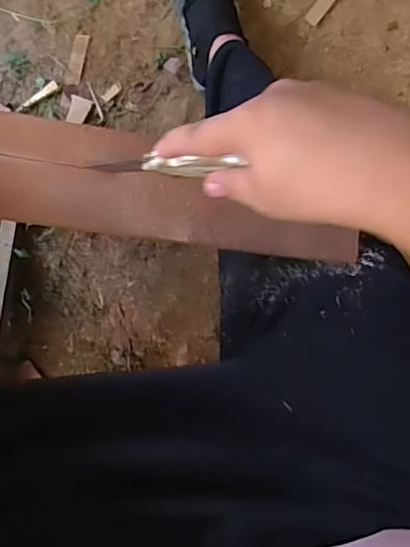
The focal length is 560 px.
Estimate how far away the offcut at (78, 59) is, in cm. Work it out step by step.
Opposite edges: (83, 34), (71, 85)
Real size ≈ 10.2 cm
Apparent size = √((83 - 71)² + (85 - 34)²) = 52 px
Distance from the camera = focal length × real size / apparent size = 560 × 10.2 / 52 = 109.8 cm
